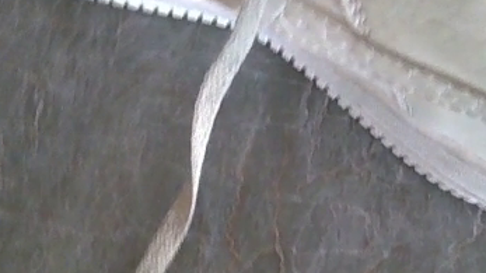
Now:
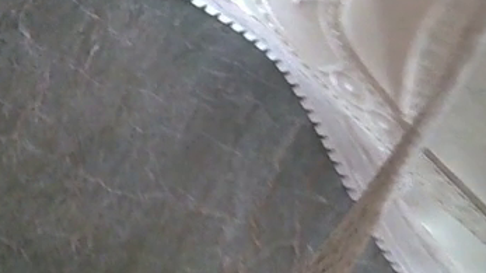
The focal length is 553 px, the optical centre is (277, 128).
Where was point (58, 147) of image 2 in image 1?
[25, 206]
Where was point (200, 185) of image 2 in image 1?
[168, 211]
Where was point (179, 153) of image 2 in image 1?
[141, 185]
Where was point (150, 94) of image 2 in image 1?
[100, 136]
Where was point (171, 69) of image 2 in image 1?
[116, 107]
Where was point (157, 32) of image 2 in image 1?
[95, 76]
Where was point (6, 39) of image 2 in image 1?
out of view
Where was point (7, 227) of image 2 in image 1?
out of view
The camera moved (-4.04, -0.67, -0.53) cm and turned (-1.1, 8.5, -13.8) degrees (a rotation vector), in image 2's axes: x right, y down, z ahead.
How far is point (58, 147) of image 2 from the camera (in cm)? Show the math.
Match in image 1: (25, 206)
Lens distortion: small
Without the rotation = (25, 206) rotated by (1.1, -8.5, 13.8) degrees = (-92, 124)
Parallax in x = -92 - 58 = -150 px
Pixels from centre = -92 - 277 = -369 px
Depth = (focal length × move right - pixels from centre × move ahead) / parallax = (553 × (-4.04) - (-369) × (-0.53)) / (-150) = (-2234.12 - 195.57) / (-150) = -2429.69 / (-150) = 16.2 cm
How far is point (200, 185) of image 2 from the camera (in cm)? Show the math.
Match in image 1: (168, 211)
Lens distortion: small
Without the rotation = (168, 211) rotated by (1.1, -8.5, 13.8) degrees = (64, 164)
Parallax in x = 64 - 200 = -136 px
Pixels from centre = 64 - 277 = -213 px
Depth = (focal length × move right - pixels from centre × move ahead) / parallax = (553 × (-4.04) - (-213) × (-0.53)) / (-136) = (-2234.12 - 112.89) / (-136) = -2347.01 / (-136) = 17.3 cm
